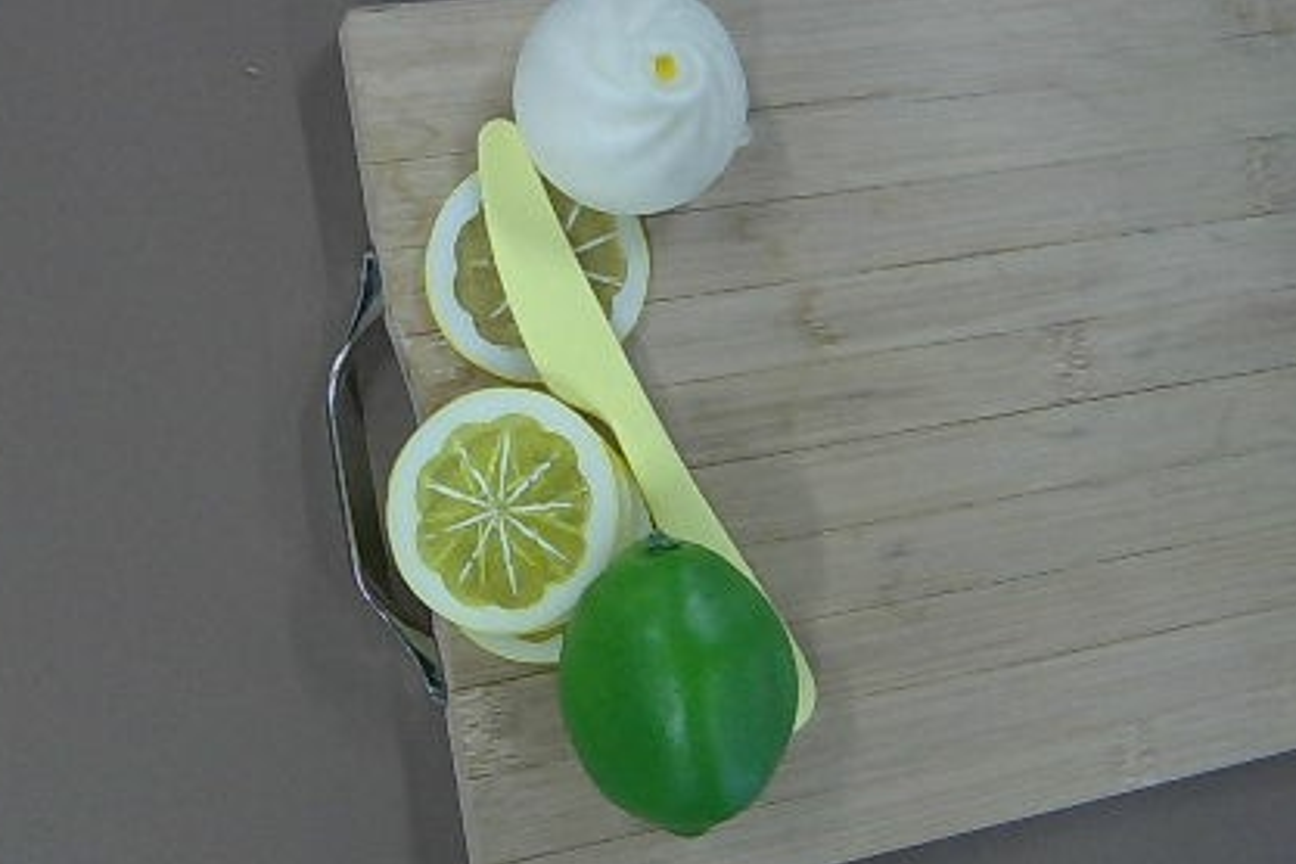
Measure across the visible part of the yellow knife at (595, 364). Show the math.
Actual size ≈ 2.1 cm
Opposite edges: (551, 388), (622, 350)
Size in the image = √((622 - 551)² + (388 - 350)²) = 81 px
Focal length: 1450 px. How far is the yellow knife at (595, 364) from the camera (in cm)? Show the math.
Depth = focal length × actual size / size in the image = 1450 × 2.1 / 81 = 37.6 cm
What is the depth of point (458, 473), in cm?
35.1
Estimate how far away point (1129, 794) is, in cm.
41.3
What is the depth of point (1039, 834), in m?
0.406
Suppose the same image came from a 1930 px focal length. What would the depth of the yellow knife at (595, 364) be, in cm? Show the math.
Depth = focal length × actual size / size in the image = 1930 × 2.1 / 81 = 50.0 cm
